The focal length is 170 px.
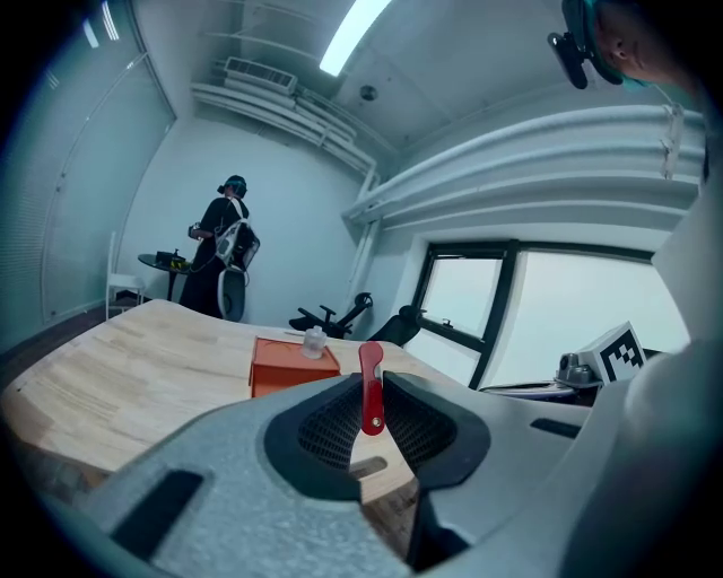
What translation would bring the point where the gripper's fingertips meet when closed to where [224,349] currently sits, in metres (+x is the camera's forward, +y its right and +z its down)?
(0.323, -0.455, 0.138)

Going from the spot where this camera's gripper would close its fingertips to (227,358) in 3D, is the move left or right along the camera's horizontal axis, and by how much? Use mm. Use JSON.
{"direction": "left", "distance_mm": 413}

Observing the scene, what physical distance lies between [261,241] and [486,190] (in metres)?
2.341

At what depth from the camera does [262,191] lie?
1784 millimetres

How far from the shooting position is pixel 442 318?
5.191 feet

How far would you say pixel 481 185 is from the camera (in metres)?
0.971

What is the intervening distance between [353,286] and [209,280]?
151.4 cm

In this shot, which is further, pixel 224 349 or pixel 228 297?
pixel 228 297

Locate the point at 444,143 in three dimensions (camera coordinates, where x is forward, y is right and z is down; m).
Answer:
(1.522, 0.913, -1.689)

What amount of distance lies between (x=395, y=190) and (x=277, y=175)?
1.581 metres

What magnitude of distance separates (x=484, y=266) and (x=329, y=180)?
2.273 m

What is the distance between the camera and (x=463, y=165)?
0.973m

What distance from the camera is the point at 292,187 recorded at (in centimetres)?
196.8

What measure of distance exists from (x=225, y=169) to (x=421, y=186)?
226.9 centimetres

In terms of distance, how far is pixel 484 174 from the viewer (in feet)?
2.889

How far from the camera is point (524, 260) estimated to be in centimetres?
104.4

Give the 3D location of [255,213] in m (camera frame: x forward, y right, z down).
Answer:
(1.798, -1.354, -0.931)

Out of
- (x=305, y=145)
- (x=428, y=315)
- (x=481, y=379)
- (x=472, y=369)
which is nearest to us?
(x=481, y=379)

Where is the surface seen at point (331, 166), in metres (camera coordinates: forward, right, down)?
(2.183, -0.504, -1.817)

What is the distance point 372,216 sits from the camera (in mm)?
2080

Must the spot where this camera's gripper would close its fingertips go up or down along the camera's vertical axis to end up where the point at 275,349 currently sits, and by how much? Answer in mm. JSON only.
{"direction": "down", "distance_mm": 120}

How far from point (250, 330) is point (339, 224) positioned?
2086 millimetres

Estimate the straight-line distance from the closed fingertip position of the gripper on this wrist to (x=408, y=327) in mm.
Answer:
1338

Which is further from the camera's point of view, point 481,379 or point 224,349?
point 481,379

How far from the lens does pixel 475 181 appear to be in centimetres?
96.9

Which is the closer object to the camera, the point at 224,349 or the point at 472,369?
the point at 224,349

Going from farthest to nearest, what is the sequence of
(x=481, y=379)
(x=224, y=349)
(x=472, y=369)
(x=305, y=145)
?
(x=305, y=145) > (x=472, y=369) > (x=481, y=379) > (x=224, y=349)
